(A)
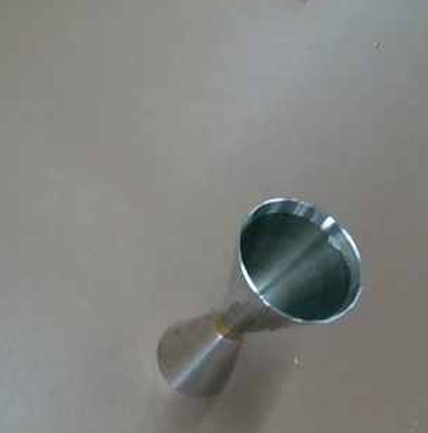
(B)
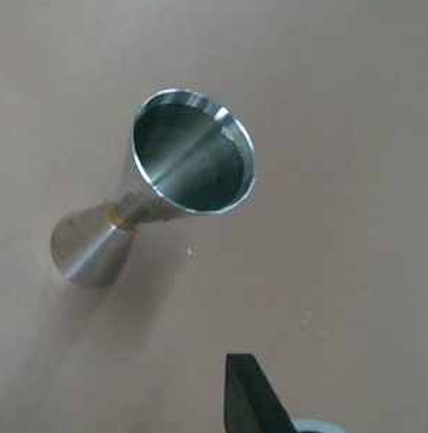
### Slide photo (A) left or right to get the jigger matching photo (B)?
Left.

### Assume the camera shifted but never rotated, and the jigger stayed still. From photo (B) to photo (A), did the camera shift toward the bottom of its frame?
No.

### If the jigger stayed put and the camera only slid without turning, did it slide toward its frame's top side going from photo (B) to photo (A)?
Yes.

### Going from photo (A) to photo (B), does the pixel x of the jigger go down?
Yes.

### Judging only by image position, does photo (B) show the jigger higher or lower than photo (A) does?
Higher.

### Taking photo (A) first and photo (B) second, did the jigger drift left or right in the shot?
Left.

